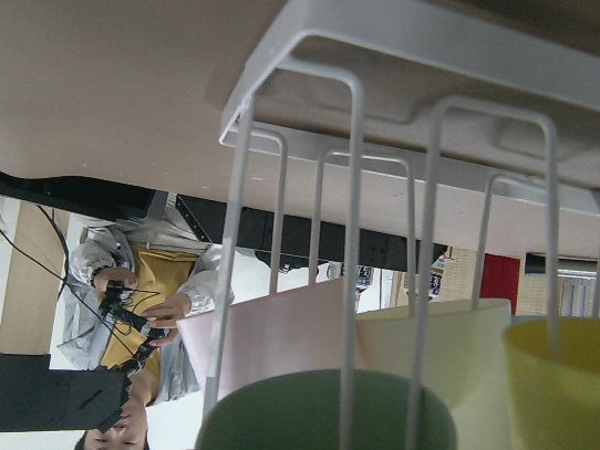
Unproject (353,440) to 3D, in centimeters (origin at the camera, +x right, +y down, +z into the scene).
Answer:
(1.8, 7.2, 17.2)

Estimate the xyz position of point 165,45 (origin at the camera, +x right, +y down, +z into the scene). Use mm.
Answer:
(-44, -59, 170)

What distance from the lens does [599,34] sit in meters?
0.13

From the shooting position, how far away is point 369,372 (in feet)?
0.57

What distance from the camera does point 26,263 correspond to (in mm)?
1016

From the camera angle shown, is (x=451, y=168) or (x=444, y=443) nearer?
(x=444, y=443)

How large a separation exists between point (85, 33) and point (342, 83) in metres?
0.09

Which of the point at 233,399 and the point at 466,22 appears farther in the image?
the point at 233,399

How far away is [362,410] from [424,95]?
0.365 ft

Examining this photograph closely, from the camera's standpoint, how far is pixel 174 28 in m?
0.16

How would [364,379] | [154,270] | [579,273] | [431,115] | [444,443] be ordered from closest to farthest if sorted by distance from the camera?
1. [444,443]
2. [364,379]
3. [431,115]
4. [579,273]
5. [154,270]

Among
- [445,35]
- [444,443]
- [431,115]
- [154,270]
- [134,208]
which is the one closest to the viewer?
[445,35]

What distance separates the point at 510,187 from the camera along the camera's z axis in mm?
275

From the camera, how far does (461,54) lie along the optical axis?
123mm

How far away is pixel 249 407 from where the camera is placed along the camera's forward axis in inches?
6.76

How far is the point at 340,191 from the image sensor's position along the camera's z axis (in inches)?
15.99

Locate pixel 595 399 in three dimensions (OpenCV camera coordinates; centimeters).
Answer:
(8.2, 4.8, 14.3)

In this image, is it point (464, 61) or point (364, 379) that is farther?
point (364, 379)

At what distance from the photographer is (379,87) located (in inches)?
7.13

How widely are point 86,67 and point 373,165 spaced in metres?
0.14

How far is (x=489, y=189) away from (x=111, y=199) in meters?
0.41

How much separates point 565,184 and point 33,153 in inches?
14.22

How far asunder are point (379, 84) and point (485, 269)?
29.05 inches
